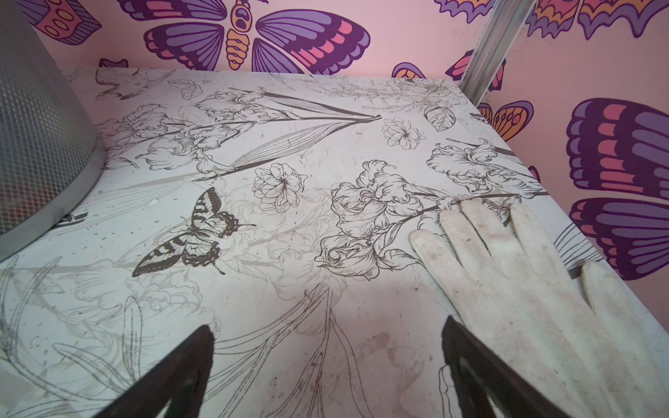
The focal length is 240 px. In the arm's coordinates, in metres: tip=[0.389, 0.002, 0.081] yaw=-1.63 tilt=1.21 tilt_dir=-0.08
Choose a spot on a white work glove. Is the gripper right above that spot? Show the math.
White work glove: at (575, 347)
Where the gripper would land: (323, 374)
Gap right in the image ~ 0.172 m
Gap up in the image ~ 0.016 m
Image right, in the arm's axes = (cos(yaw), sin(yaw)) = (cos(-1.63), sin(-1.63)) = (-0.059, -0.998)
Image up, in the arm's axes = (-sin(yaw), cos(yaw)) = (0.998, -0.059)
Move = gap right * image right + gap up * image up = 0.172 * (-0.059, -0.998) + 0.016 * (0.998, -0.059) = (0.006, -0.173) m
Target = tip + move = (0.389, 0.002) + (0.006, -0.173) = (0.395, -0.171) m
Distance to move = sqrt(0.006**2 + (-0.173)**2) = 0.173 m
Lined up (within 0.02 m)? 0.173 >= 0.02, so no
